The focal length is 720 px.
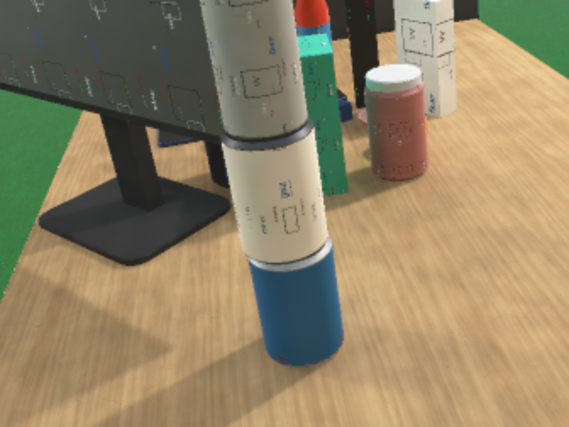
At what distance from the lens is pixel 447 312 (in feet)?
2.24

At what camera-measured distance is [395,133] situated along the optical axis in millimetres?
897

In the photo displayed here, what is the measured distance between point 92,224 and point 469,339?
0.51 metres

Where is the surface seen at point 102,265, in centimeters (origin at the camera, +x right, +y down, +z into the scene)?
(-21.0, 6.0, 85.7)

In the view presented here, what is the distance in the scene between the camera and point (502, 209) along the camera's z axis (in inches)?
32.93

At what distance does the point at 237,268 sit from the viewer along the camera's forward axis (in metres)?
0.81

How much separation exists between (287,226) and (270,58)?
13.6 cm

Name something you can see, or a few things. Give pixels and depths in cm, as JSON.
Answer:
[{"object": "jar", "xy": [397, 122], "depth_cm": 89.0}, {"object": "box", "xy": [324, 110], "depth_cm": 87.3}, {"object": "can", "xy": [253, 48], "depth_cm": 50.8}]

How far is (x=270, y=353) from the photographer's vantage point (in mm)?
656

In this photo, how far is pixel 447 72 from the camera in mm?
1080

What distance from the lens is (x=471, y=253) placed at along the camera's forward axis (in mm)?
765

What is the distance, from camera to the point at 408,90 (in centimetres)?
87.8

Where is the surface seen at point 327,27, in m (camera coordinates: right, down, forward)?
(0.077, -0.326, 1.254)
